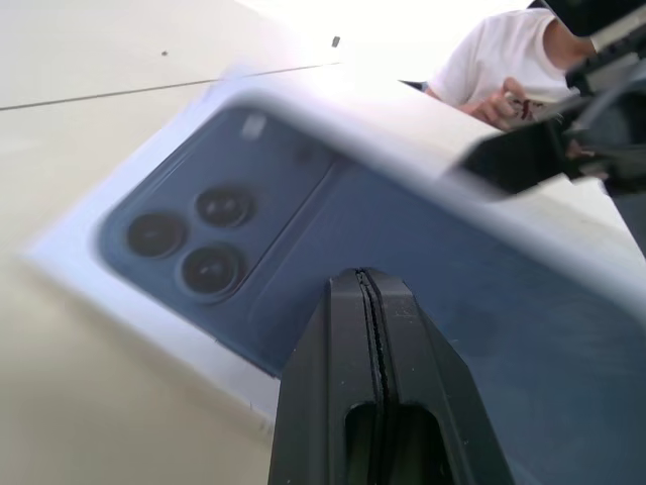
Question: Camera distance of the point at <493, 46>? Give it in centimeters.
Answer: Roughly 92.2cm.

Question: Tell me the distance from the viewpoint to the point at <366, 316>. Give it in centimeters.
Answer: Maybe 7.2cm.

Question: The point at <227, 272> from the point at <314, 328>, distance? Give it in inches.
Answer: They're about 1.9in apart.

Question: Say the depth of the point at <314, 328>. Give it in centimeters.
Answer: 7.2cm, roughly.

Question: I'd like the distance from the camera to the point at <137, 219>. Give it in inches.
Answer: I'd estimate 4.6in.

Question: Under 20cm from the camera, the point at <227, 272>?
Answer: yep

